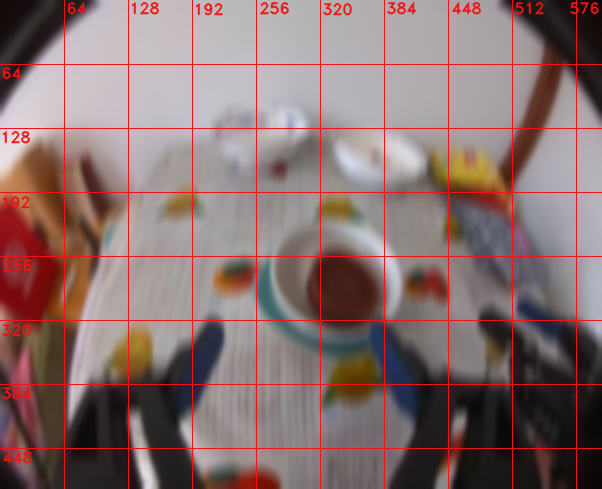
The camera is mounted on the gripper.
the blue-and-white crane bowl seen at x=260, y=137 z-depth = 428 millimetres
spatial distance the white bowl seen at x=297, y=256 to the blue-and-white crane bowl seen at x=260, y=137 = 339 millimetres
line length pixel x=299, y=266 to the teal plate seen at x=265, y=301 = 46 millimetres
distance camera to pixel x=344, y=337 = 174 millimetres
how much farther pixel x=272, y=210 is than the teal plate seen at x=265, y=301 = 126 millimetres
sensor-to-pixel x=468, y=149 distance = 479 millimetres
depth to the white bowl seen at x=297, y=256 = 217 millimetres
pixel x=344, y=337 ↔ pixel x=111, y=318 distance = 271 millimetres
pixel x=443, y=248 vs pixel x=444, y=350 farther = Pixel x=443, y=248
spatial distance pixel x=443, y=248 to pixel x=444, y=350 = 180 millimetres
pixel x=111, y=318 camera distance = 212 millimetres
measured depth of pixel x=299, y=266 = 215 millimetres
